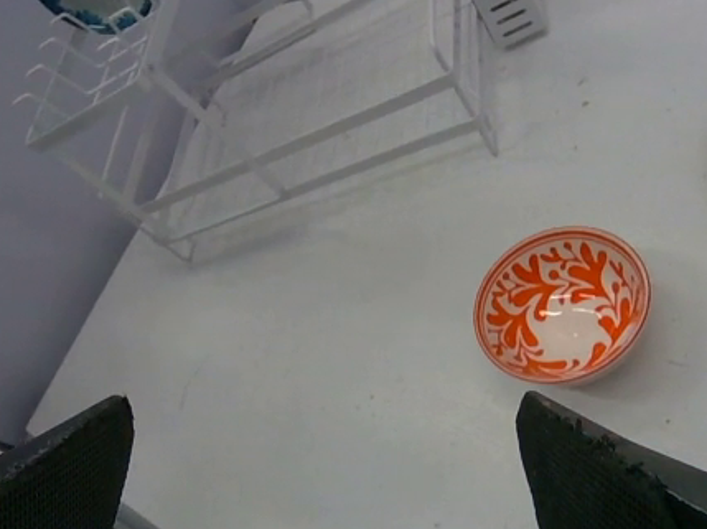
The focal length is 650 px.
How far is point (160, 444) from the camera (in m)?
0.665
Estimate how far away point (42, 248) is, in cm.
84.3
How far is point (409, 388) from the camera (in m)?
0.524
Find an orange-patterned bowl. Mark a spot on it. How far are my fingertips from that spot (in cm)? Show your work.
Where the fingertips would meet: at (325, 395), depth ~ 14.9 cm
Orange-patterned bowl: at (566, 299), depth ~ 45.9 cm
Forward = object depth - fingertip depth = 45.9 - 14.9 = 31.0 cm
Right of the fingertips ~ 16.8 cm
Down from the fingertips ~ -3.1 cm
Distance = sqrt(forward**2 + right**2 + down**2) = sqrt(31.0**2 + 16.8**2 + (-3.1)**2) = 35.4 cm
